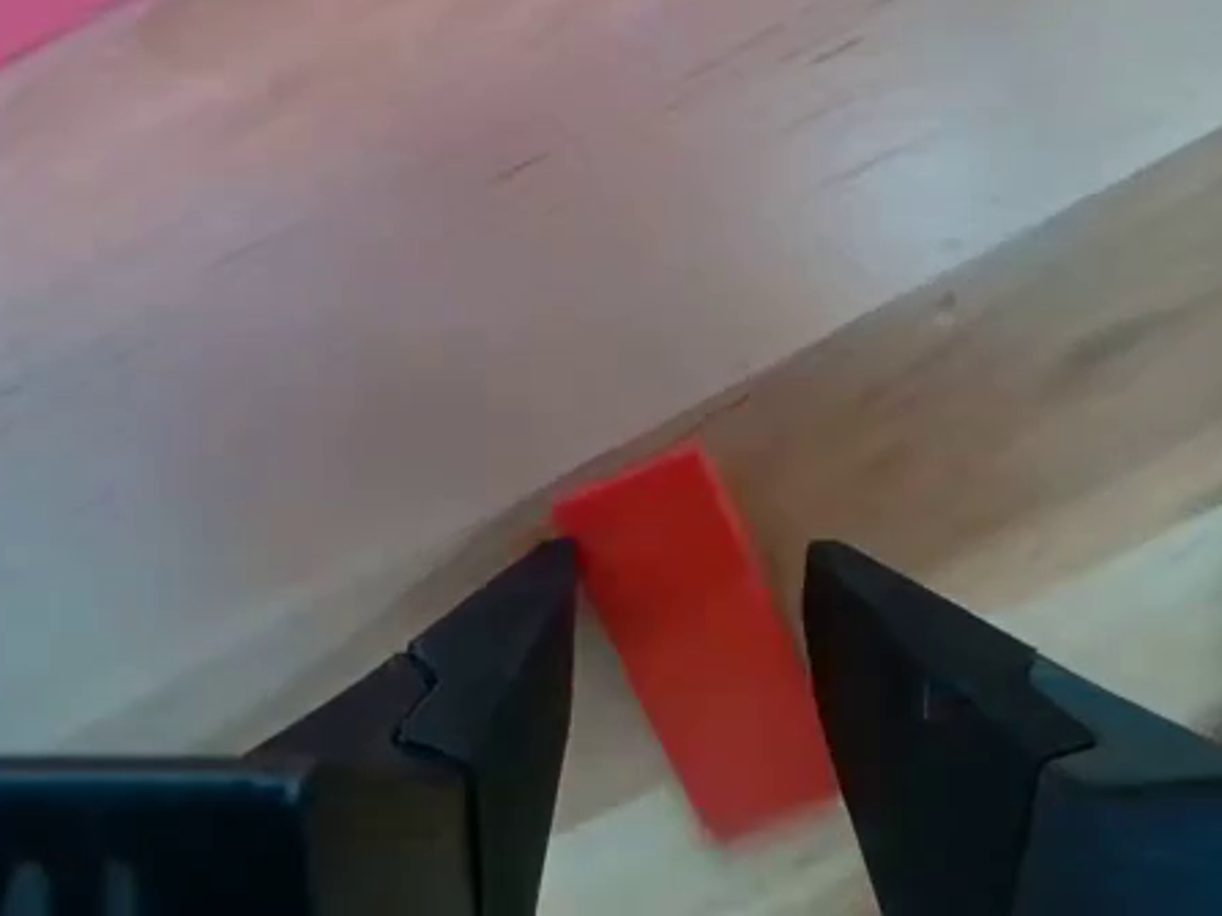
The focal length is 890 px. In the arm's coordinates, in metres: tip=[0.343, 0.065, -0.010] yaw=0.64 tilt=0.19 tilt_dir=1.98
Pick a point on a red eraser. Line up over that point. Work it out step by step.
Red eraser: pixel (684, 632)
Going straight down, the gripper lands at: (703, 580)
Gap right in the picture: about -0.002 m
Gap up in the picture: about -0.007 m
Picture right, in the arm's axes = (cos(yaw), sin(yaw)) = (cos(0.64), sin(0.64)) = (0.802, 0.597)
Picture up, in the arm's axes = (-sin(yaw), cos(yaw)) = (-0.597, 0.802)
Move = gap right * picture right + gap up * picture up = -0.002 * (0.802, 0.597) + (-0.007) * (-0.597, 0.802) = (0.003, -0.007) m
Goal = tip + move = (0.343, 0.065) + (0.003, -0.007) = (0.346, 0.058) m
Distance to move = sqrt(0.003^2 + (-0.007)^2) = 0.008 m
Lined up before the move (within 0.02 m)? 0.008 < 0.02, so yes
